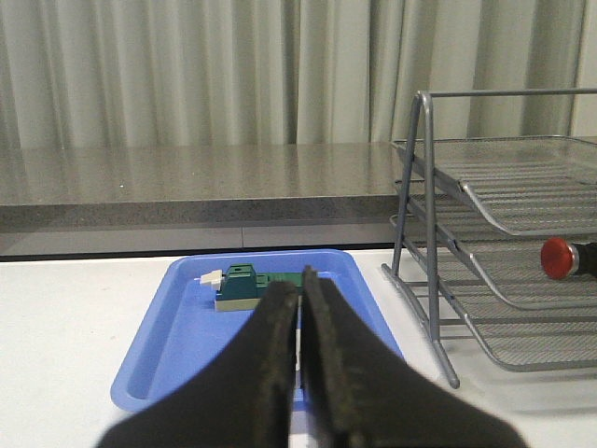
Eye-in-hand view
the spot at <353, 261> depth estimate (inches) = 25.5
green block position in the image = <244, 287>
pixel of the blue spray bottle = not in the image
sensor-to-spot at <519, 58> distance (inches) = 48.2
